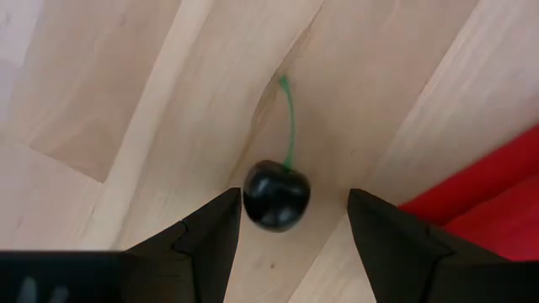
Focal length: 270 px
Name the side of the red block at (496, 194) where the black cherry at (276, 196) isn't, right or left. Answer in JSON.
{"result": "right"}
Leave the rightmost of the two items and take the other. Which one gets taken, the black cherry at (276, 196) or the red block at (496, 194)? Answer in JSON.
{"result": "the black cherry"}
